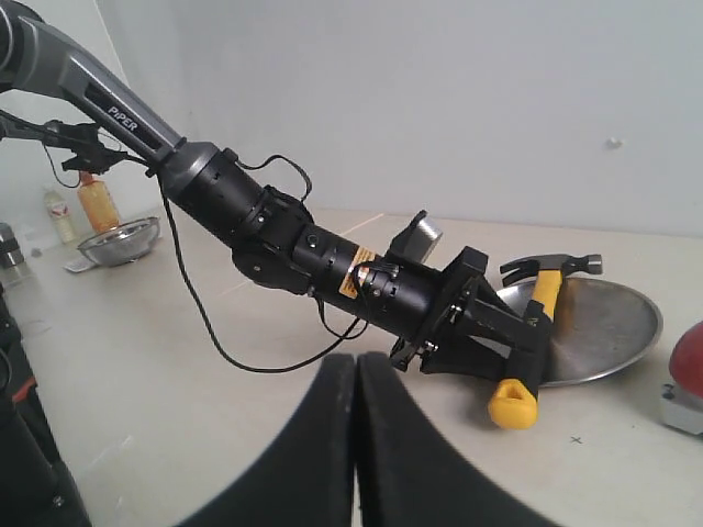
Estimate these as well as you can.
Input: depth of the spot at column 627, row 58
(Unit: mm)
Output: About 683 millimetres from the camera.
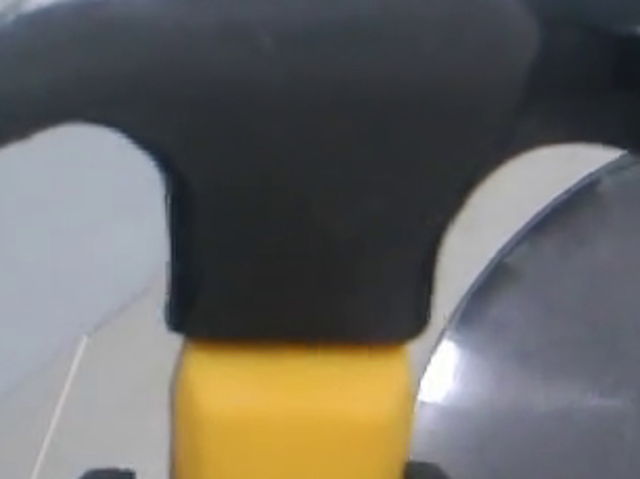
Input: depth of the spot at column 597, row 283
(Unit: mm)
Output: About 414 millimetres from the camera.
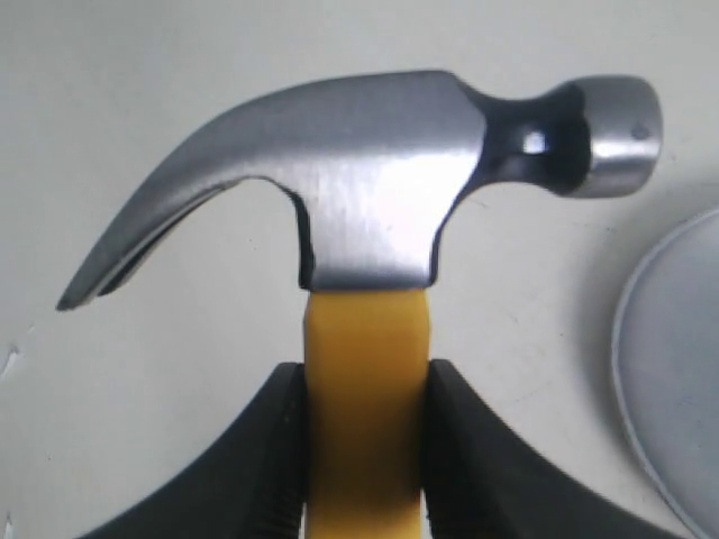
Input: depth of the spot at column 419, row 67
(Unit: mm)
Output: About 403 millimetres from the camera.
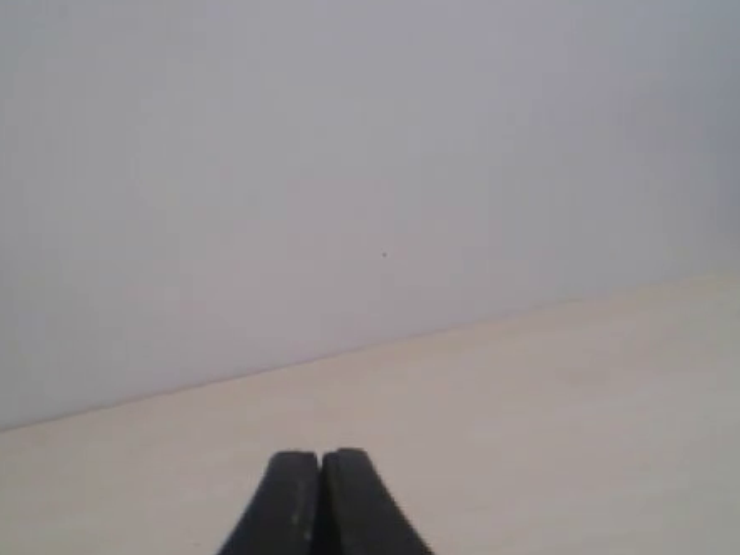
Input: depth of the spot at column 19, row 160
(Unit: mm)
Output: About 603 millimetres from the camera.
